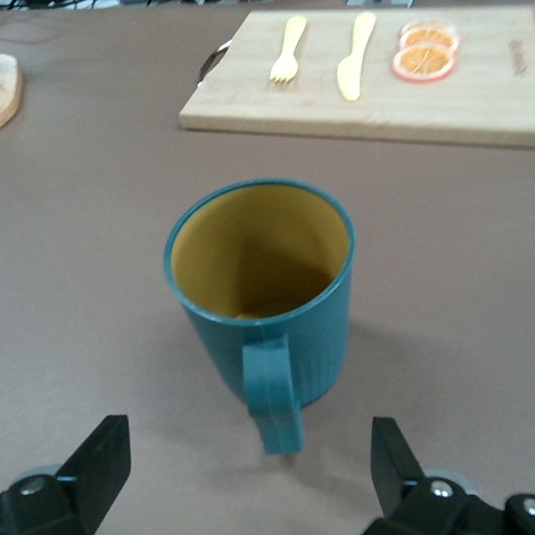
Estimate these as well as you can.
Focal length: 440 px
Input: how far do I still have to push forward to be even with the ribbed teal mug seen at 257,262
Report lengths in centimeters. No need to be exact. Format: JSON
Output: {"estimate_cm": 10}
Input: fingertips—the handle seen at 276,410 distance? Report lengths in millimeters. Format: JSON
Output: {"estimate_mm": 16}
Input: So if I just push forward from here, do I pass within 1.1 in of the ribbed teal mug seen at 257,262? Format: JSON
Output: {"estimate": false}
